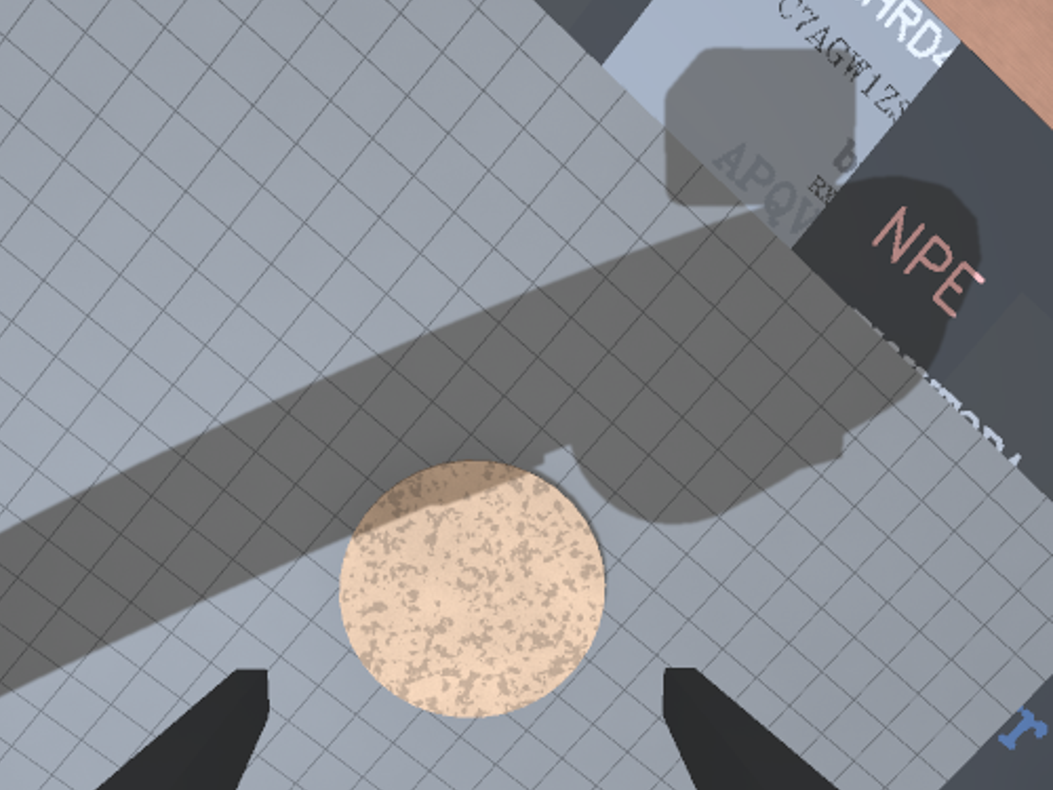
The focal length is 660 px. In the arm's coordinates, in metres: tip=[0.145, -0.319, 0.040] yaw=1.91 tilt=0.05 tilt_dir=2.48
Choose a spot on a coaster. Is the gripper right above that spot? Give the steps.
Coaster: pixel (472, 588)
Where the gripper would land: (453, 558)
Gap right in the image ~ 0.006 m
Gap up in the image ~ -0.011 m
Image right, in the arm's axes = (cos(yaw), sin(yaw)) = (cos(1.91), sin(1.91)) = (-0.333, 0.943)
Image up, in the arm's axes = (-sin(yaw), cos(yaw)) = (-0.943, -0.333)
Move = gap right * image right + gap up * image up = 0.006 * (-0.333, 0.943) + (-0.011) * (-0.943, -0.333) = (0.008, 0.009) m
Goal = tip + move = (0.145, -0.319) + (0.008, 0.009) = (0.153, -0.310) m
Length of the move = sqrt(0.008**2 + 0.009**2) = 0.012 m
Lined up (within 0.02 m)? 0.012 < 0.02, so yes
